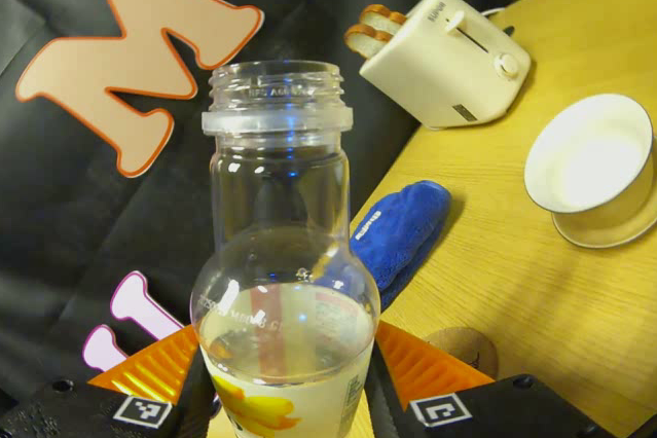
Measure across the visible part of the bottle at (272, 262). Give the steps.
Real size ≈ 4.2 cm
Endpoints: (208, 262), (359, 262)
Size in the image = 359 − 208 = 151 px
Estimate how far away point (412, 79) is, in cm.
35.3
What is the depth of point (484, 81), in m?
0.276
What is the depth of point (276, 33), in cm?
50.0
